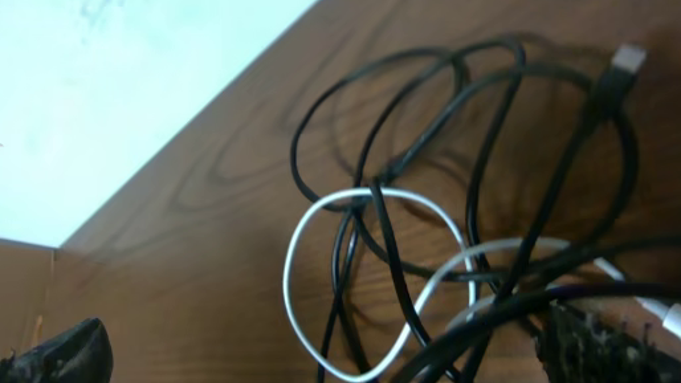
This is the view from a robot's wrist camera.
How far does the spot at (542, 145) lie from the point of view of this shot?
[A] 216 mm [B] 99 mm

A

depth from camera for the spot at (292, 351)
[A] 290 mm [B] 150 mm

A

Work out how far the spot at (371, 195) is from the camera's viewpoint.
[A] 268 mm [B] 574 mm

A

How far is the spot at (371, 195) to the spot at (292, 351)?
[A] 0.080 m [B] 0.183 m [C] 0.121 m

C

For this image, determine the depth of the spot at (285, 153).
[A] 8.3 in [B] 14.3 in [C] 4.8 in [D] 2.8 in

B

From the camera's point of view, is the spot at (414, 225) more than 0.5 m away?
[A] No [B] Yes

A

